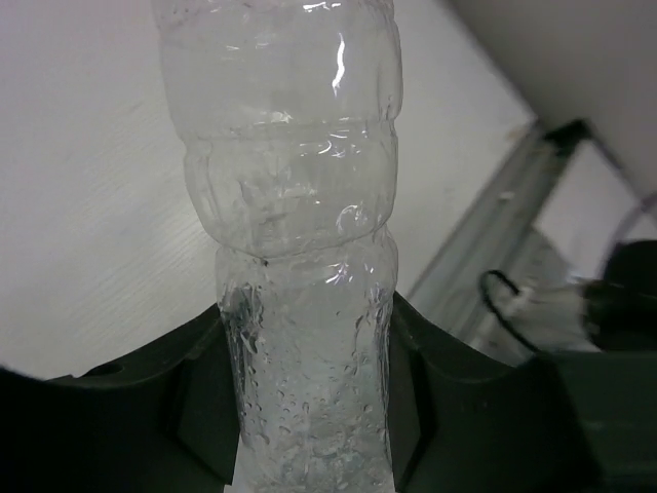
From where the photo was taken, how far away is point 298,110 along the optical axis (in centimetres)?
11.6

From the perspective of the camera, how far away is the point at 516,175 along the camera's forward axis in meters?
0.493

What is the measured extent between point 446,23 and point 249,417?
1.730 ft

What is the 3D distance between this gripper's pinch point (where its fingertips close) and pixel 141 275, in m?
0.182

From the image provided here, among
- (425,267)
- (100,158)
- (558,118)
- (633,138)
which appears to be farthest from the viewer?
(558,118)

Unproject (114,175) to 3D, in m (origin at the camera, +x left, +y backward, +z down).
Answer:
(0.156, -0.286, -0.055)

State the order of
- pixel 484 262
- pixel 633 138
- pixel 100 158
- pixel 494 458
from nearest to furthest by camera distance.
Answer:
1. pixel 494 458
2. pixel 100 158
3. pixel 484 262
4. pixel 633 138

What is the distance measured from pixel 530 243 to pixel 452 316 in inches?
5.92

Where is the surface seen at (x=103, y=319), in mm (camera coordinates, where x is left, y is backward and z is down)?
(151, -263, 45)

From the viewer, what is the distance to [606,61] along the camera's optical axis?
50.5 centimetres

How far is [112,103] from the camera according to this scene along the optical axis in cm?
29.7

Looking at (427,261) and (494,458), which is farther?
(427,261)

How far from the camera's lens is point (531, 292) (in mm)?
413

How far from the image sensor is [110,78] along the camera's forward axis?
300mm

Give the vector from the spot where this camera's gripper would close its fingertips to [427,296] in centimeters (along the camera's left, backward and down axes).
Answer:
(-9.9, -23.8, 2.6)

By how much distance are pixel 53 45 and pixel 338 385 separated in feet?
1.067

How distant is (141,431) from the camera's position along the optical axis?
0.200 ft

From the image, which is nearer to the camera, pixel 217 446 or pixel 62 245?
pixel 217 446

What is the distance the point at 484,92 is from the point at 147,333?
1.517ft

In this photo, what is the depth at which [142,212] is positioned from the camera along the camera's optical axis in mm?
289

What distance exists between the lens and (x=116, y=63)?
0.305 metres

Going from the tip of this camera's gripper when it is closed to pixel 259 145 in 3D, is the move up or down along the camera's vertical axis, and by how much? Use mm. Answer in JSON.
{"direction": "up", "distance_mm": 47}

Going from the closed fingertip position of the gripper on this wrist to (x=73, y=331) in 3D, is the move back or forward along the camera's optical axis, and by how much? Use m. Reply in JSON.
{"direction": "forward", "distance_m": 0.105}

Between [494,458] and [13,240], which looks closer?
[494,458]

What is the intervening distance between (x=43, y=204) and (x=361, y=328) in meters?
0.251

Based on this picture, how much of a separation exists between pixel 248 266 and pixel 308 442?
0.186 ft

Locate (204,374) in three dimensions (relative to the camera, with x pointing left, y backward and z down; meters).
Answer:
(0.028, -0.090, 0.028)
